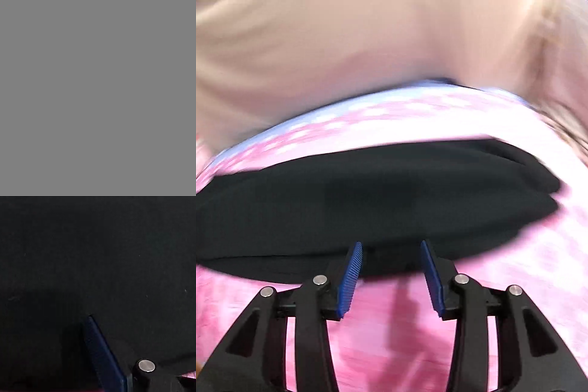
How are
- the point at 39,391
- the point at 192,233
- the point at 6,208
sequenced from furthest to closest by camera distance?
the point at 192,233
the point at 6,208
the point at 39,391

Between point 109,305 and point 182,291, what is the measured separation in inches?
2.32

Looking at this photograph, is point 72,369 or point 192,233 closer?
point 72,369

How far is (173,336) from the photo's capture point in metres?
0.15

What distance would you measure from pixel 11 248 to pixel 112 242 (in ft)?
0.23

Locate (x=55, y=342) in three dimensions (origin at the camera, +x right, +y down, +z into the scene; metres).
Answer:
(-0.024, 0.029, 0.133)

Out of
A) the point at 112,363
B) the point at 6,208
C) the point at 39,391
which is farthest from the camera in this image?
the point at 6,208

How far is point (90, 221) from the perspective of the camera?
163 millimetres

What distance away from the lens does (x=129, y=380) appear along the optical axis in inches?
3.18

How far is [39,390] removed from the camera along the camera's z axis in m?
0.12

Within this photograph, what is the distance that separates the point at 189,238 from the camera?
7.17 inches

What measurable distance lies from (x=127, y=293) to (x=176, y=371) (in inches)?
2.49

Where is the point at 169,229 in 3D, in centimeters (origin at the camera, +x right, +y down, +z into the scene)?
(6.1, -4.9, 17.9)

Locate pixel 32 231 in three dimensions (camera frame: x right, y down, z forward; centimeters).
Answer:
(-4.4, -4.3, 15.0)

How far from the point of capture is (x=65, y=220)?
15.9cm

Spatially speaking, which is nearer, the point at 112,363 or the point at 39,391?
the point at 112,363

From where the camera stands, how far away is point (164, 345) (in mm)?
147

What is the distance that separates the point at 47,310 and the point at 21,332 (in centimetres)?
2.1

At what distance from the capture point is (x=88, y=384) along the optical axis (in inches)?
5.22

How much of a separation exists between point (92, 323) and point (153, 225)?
10.1 cm

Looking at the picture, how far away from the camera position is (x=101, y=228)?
16.3cm

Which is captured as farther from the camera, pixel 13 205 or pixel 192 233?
pixel 192 233

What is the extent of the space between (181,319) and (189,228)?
0.262 ft
